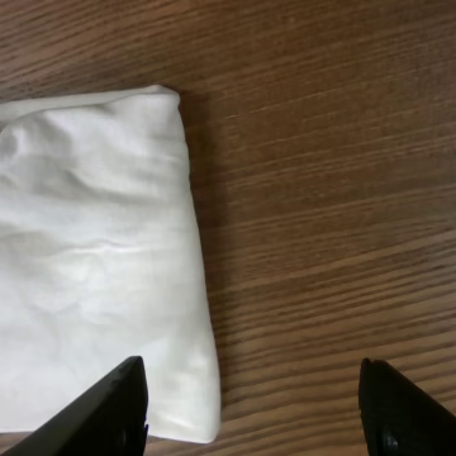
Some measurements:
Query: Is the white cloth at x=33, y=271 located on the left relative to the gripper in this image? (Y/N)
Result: Y
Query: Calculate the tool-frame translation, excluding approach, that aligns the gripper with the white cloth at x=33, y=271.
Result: Left: 11.4 cm / down: 3.3 cm
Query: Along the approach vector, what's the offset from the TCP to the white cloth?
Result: About 10.2 cm
